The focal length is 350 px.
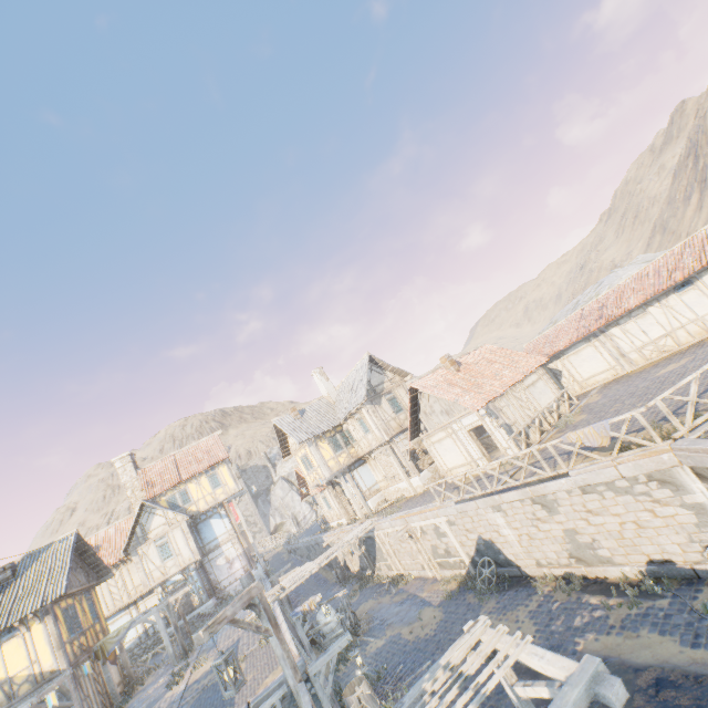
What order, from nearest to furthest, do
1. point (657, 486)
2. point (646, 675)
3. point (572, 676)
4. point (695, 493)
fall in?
1. point (572, 676)
2. point (646, 675)
3. point (695, 493)
4. point (657, 486)

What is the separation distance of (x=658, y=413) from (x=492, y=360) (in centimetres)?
1009

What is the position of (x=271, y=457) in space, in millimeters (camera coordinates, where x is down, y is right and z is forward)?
(21001, -16733, 71875)

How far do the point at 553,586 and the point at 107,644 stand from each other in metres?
21.6

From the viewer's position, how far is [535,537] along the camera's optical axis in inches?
517

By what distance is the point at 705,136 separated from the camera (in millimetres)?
52469

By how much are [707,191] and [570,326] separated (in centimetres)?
4733

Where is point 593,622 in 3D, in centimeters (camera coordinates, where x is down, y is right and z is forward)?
(763, 681, 1007)

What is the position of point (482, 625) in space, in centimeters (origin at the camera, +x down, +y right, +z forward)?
(564, 268, 736)

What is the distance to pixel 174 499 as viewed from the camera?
94.5ft

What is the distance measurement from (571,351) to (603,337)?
201 centimetres

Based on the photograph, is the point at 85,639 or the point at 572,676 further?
the point at 85,639

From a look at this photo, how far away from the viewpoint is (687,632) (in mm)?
8242

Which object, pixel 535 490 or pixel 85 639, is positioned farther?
pixel 85 639

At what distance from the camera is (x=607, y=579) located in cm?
1130

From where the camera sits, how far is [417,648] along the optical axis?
1379 centimetres

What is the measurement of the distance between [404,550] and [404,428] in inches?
297

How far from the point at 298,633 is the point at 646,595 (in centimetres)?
1952

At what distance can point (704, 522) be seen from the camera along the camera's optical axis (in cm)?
901

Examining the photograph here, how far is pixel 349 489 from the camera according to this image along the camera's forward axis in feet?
86.8

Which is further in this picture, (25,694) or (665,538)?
(25,694)

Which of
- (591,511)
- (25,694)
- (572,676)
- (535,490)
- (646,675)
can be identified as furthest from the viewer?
(25,694)

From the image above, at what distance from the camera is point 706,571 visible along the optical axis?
9.20 meters
